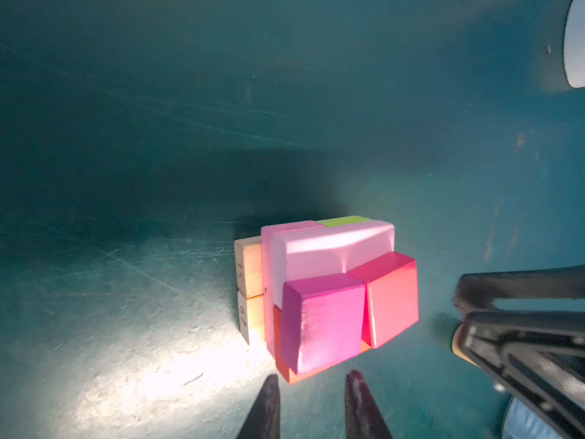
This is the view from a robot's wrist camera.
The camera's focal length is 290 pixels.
In the image from the wrist camera, what shift lines the gripper up on the magenta square at pixel (x=322, y=321), in inches? Positive means right and up.
0.2, 0.2
How far ahead of the fingertips, in the direction they point, is the light pink block, in inches?
1.8
Is the gripper currently to the right of the red square at pixel (x=392, y=297), so that it must move left? Write 1 for yes and 0 for no.
0
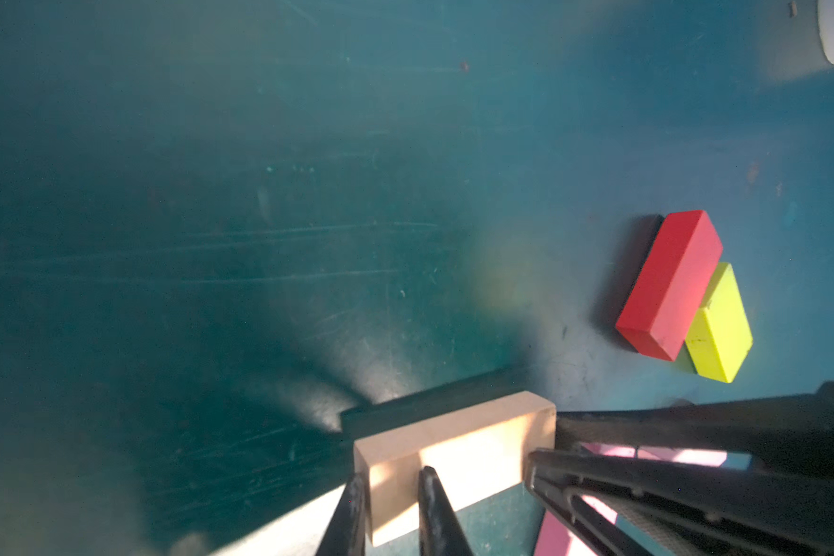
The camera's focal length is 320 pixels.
In the image from the wrist camera, what shift lines the gripper up on the red block at pixel (x=669, y=283), in inches? Count right and up as positive.
4.9, 1.1
How far ahead of the fingertips, in the direction they point, is the red block at pixel (x=669, y=283), in inches?
2.5
